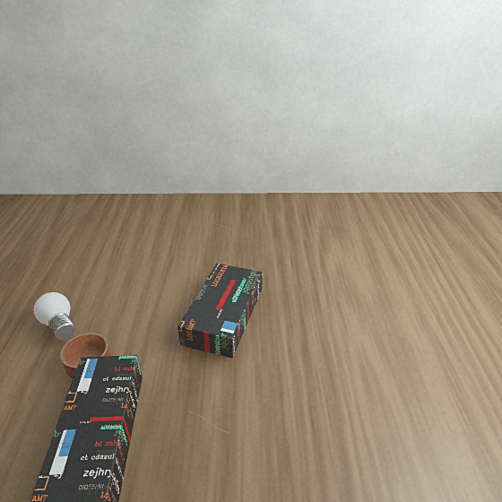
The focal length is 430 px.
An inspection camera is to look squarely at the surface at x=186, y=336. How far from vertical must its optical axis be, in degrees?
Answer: 90°.
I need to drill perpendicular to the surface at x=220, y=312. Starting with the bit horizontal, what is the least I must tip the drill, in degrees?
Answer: 90°.
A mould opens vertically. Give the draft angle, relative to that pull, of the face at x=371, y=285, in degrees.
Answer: 90°.
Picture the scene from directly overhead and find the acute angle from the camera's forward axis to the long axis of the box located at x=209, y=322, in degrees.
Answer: 17°.
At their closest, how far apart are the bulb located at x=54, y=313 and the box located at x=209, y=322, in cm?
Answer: 8.8 centimeters.
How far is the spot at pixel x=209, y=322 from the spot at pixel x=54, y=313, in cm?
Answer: 13.2 centimeters.
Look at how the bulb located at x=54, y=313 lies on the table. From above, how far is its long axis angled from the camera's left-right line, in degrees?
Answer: 53°.
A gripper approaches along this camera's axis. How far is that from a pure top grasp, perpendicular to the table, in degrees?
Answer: 55°.
